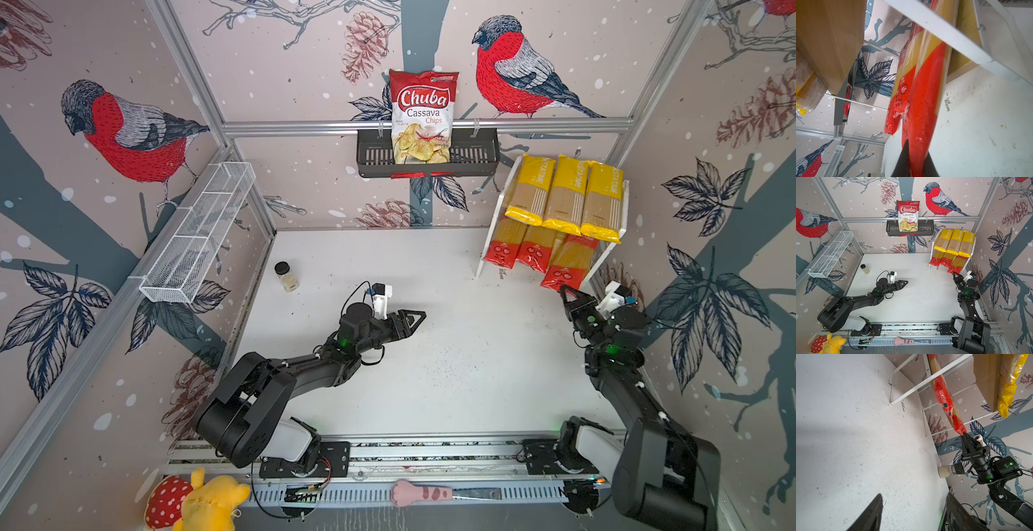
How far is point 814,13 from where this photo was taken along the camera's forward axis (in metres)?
0.113

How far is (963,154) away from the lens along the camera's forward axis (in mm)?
242

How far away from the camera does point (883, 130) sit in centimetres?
89.4

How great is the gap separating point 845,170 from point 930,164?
1021 mm

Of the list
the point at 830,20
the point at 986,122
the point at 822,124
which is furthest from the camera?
the point at 822,124

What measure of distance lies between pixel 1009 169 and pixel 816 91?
0.359 meters

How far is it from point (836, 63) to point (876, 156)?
956 mm

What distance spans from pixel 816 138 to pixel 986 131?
3.724 ft

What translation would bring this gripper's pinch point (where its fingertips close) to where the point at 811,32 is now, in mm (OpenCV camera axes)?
(-122, -112, 23)

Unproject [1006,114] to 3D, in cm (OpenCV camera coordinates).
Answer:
(17.6, 4.8, 18.9)

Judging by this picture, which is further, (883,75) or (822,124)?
(822,124)

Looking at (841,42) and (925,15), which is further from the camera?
(841,42)

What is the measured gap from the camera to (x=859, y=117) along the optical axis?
2.549 ft

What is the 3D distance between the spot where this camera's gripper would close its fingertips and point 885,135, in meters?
0.963

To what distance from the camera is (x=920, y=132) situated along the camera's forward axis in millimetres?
69

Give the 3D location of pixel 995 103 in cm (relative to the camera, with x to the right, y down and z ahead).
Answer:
(17.3, 3.0, 21.3)

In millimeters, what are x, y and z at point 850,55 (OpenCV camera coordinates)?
(-172, -84, 269)

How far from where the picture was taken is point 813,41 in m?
0.127

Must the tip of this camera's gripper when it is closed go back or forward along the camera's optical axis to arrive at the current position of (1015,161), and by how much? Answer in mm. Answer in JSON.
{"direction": "forward", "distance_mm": 67}

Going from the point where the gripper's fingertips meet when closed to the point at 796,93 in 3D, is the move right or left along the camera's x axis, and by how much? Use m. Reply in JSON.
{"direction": "left", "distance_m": 0.164}

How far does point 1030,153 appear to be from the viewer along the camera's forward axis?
0.150 metres

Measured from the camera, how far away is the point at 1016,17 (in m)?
0.224

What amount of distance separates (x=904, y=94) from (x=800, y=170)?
99.9 cm

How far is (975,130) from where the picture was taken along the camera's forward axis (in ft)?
0.763

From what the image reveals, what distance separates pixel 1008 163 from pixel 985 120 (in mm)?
74

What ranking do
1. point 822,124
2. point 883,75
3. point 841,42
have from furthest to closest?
1. point 822,124
2. point 883,75
3. point 841,42

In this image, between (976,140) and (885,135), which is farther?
(885,135)
